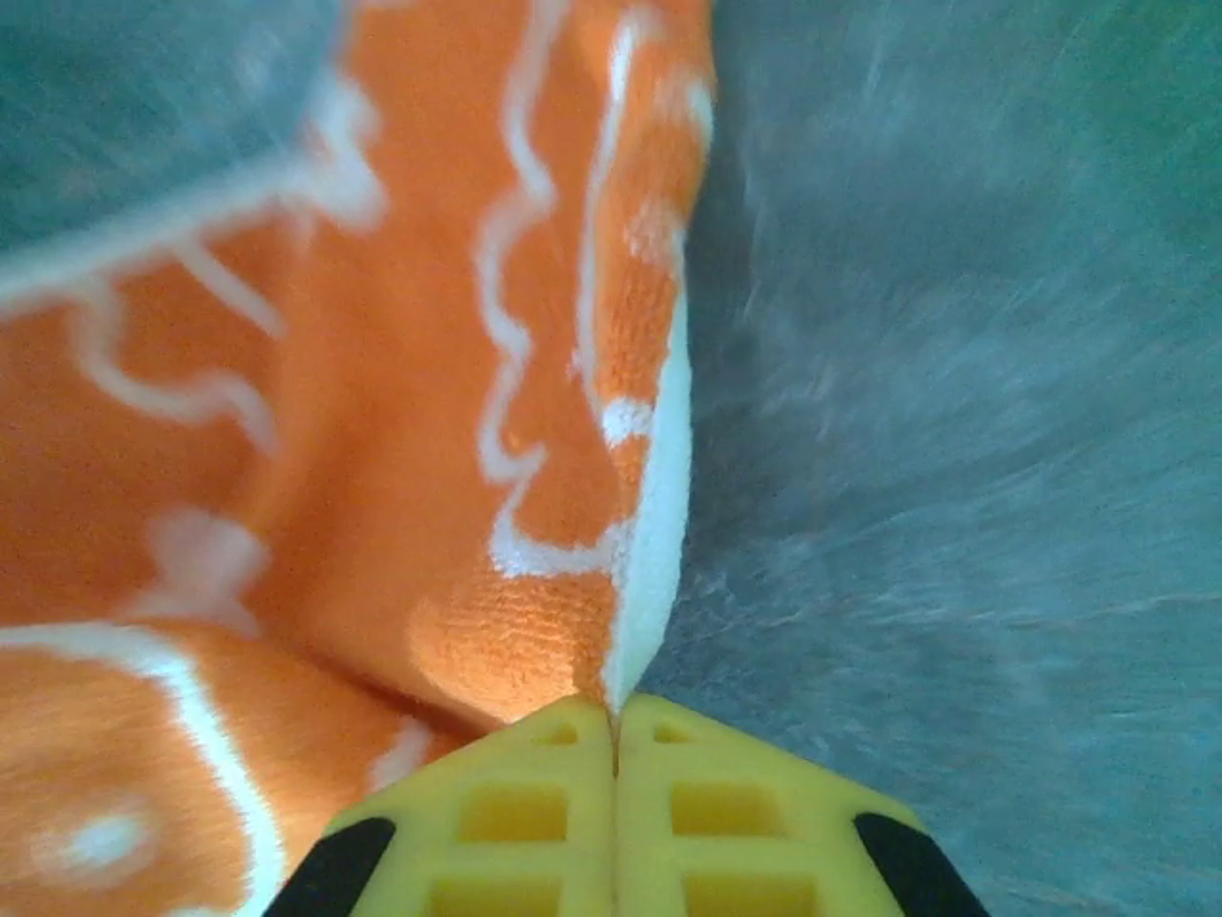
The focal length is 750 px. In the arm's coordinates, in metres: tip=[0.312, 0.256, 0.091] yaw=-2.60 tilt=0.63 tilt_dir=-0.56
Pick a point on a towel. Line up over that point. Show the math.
Towel: pixel (382, 421)
Going straight down, the gripper lands at: (734, 640)
Error right in the image ≈ -0.084 m
Error up in the image ≈ 0.053 m
Image right, in the arm's axes = (cos(yaw), sin(yaw)) = (cos(-2.60), sin(-2.60)) = (-0.857, -0.516)
Image up, in the arm's axes = (-sin(yaw), cos(yaw)) = (0.516, -0.857)
Move = error right · image right + error up · image up = -0.084 · (-0.857, -0.516) + 0.053 · (0.516, -0.857) = (0.099, -0.002) m
Target = tip + move = (0.312, 0.256) + (0.099, -0.002) = (0.411, 0.254) m
Length of the move = √(0.099² + (-0.002)²) = 0.099 m
Lined up to begin with (within 0.02 m)? 0.099 ≥ 0.02, so no
